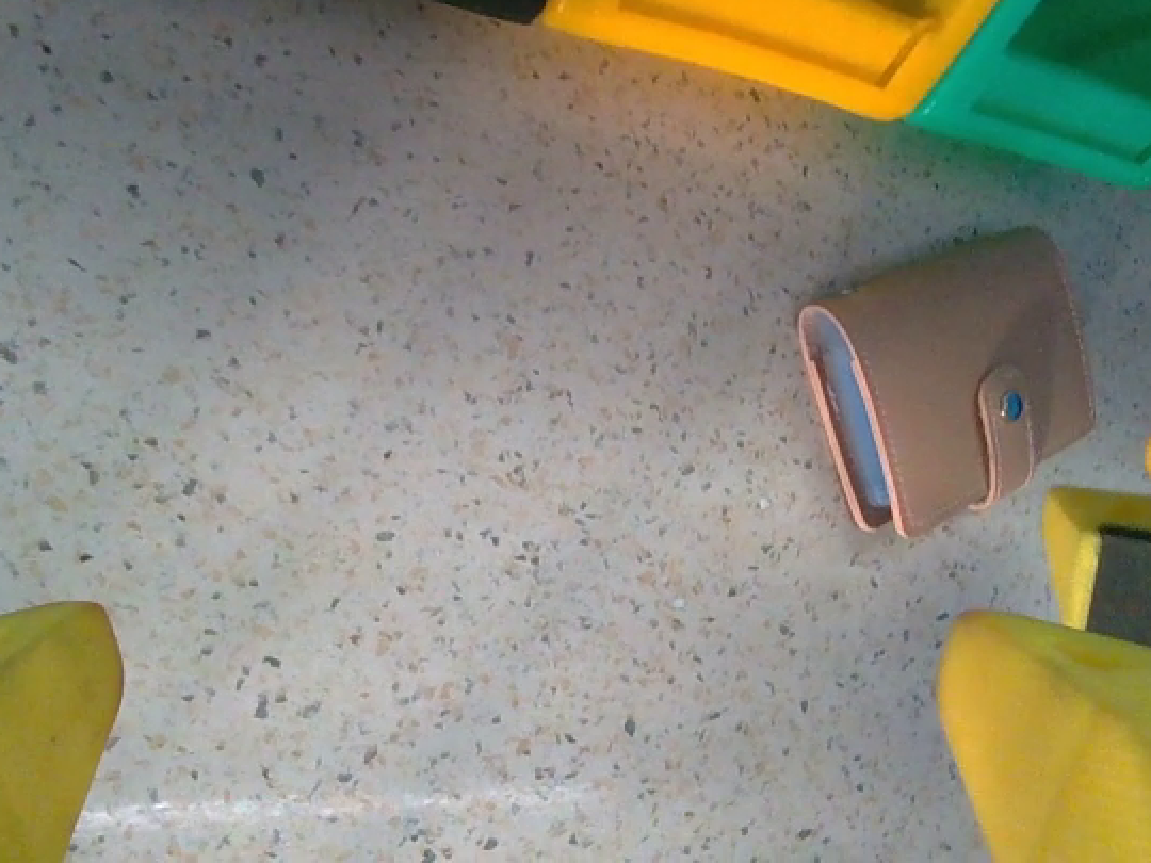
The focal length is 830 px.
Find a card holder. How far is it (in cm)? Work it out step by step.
Position in the image: (947, 367)
Opposite edges: (915, 263), (995, 501)
Apparent span = sqrt((995 - 915)**2 + (501 - 263)**2) = 251 px
Physical span ~ 8.1 cm
Depth = focal length * physical span / apparent span = 830 * 8.1 / 251 = 26.8 cm
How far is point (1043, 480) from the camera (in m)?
0.303
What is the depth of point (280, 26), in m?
0.203
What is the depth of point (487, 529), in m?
0.216
